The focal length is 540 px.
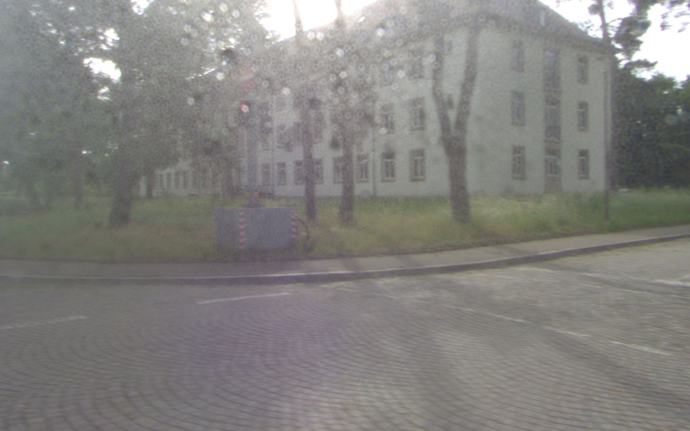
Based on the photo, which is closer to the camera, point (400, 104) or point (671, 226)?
point (671, 226)

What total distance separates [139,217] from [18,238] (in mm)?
6141

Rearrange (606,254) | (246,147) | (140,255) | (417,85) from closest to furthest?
(140,255) → (606,254) → (417,85) → (246,147)

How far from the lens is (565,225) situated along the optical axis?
17.6 meters

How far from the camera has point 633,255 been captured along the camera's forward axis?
13221 millimetres

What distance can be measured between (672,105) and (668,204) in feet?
215

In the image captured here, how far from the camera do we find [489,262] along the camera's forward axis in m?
11.8

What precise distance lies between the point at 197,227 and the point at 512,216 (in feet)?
33.2

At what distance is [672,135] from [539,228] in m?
75.7

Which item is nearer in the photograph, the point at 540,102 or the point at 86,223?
the point at 86,223

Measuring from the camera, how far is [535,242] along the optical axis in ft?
49.9

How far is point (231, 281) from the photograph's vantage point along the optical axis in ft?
31.8

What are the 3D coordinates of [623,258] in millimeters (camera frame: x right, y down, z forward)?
(6037, 894, 12629)

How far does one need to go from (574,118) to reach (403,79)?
1324cm

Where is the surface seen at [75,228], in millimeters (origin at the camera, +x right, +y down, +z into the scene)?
(-8556, 414, 16567)

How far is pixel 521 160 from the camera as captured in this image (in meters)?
38.6

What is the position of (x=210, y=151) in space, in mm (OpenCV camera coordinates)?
(-4367, -2003, 17285)

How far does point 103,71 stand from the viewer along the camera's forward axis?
1378cm

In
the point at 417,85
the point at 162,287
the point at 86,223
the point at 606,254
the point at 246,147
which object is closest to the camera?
the point at 162,287

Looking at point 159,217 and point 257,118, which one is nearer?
point 257,118

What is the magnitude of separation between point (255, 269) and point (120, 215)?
945 cm

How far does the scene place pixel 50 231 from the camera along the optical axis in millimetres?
14679

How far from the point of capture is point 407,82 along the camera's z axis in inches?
1570
